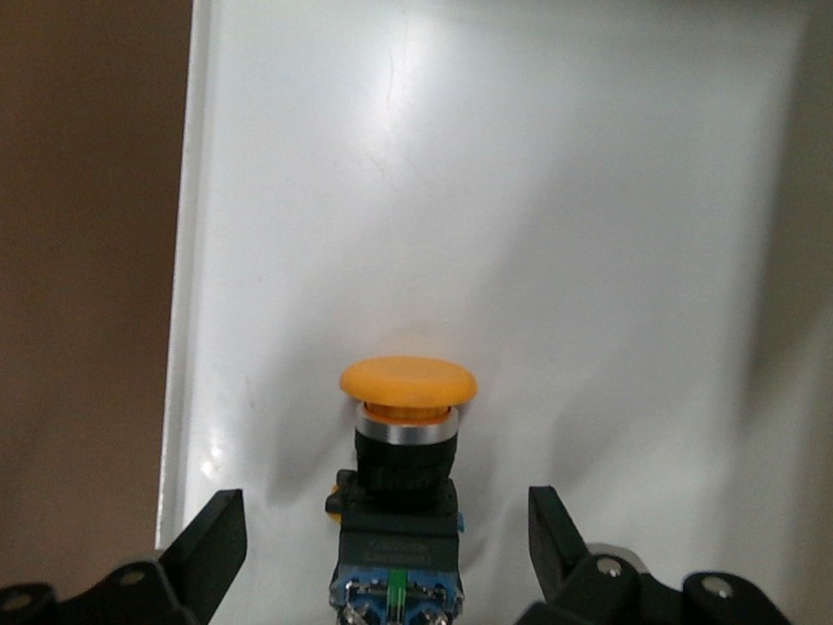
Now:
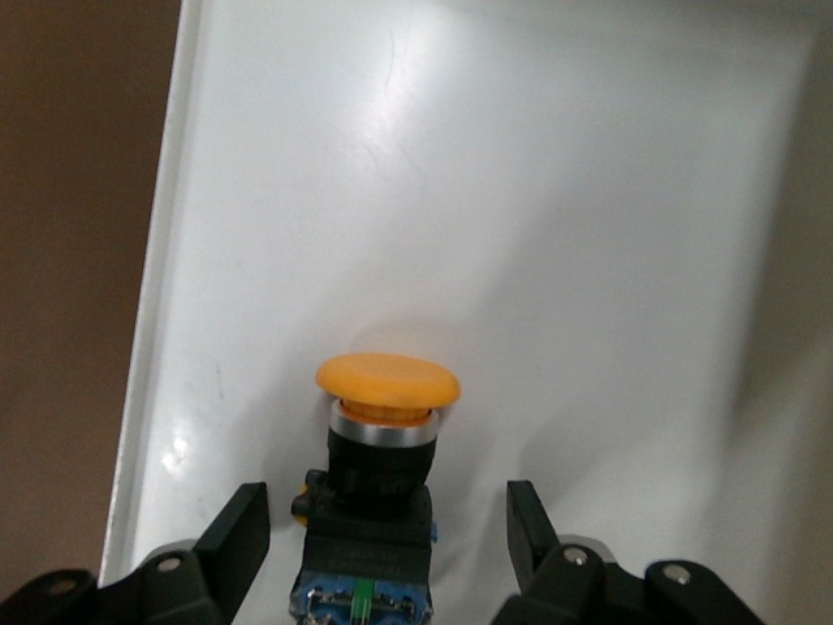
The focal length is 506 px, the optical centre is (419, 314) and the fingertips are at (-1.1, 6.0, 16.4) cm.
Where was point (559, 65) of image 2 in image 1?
[552, 66]
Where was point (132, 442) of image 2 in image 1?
[173, 453]
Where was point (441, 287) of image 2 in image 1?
[453, 288]
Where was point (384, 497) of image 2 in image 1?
[410, 492]
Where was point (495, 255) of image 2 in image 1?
[502, 253]
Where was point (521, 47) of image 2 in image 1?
[515, 51]
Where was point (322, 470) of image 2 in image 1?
[351, 470]
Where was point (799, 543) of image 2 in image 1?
[817, 522]
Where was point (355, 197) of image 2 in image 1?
[366, 209]
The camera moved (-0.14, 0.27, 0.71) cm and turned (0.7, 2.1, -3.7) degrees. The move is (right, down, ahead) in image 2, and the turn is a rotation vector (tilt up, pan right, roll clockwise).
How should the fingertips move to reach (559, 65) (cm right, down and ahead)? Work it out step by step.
Same point in image 1: (552, 66)
Lens distortion: small
Corrected for the turn = (552, 66) rotated by (-0.7, -2.1, 3.7) degrees = (547, 84)
Parallax in y = 84 - 65 = 19 px
Pixels from centre = 84 - 314 = -230 px
Depth = (focal length × move down - pixels from centre × move ahead) / parallax = (506 × 0.27 - (-230) × 0.71) / 19 = (136.62 - (-163.3)) / 19 = 299.92 / 19 = 15.8 cm
Right of the camera = (x - centre x) × depth / focal length = (559 - 419) × 15.8 / 506 = 4.4 cm
Down from the camera = (y - centre y) × depth / focal length = (65 - 314) × 15.8 / 506 = -7.8 cm
Offset = (right, down, depth) - fingertips = (4.4, -7.8, 15.8) - (-1.1, 6.0, 16.4) = (5.5, -13.8, -0.6) cm
Between the fingers? no
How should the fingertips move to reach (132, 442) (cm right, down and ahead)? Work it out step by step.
Same point in image 1: (173, 453)
Lens distortion: small
Corrected for the turn = (173, 453) rotated by (-0.7, -2.1, 3.7) degrees = (140, 445)
Parallax in x = 140 - 132 = 8 px, too small to triangulate
Depth ≈ 14.9 cm
Right of the camera ≈ -8.6 cm
Down from the camera ≈ 3.8 cm
Offset = (right, down, depth) - fingertips = (-8.6, 3.8, 14.9) - (-1.1, 6.0, 16.4) = (-7.5, -2.2, -1.5) cm
Between the fingers? no
